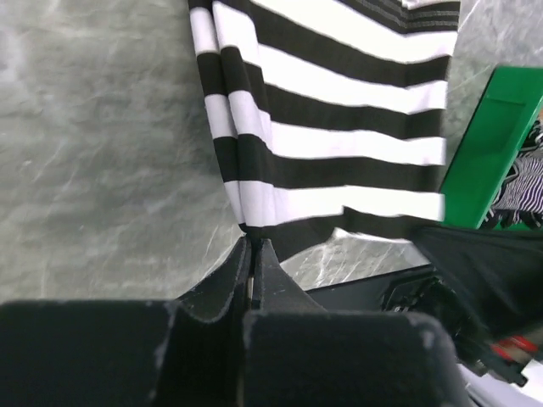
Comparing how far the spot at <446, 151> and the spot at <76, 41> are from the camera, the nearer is the spot at <76, 41>.
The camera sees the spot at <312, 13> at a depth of 195 millimetres.
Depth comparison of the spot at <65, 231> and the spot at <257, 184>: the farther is the spot at <65, 231>.
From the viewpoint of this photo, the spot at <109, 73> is 162 millimetres away.
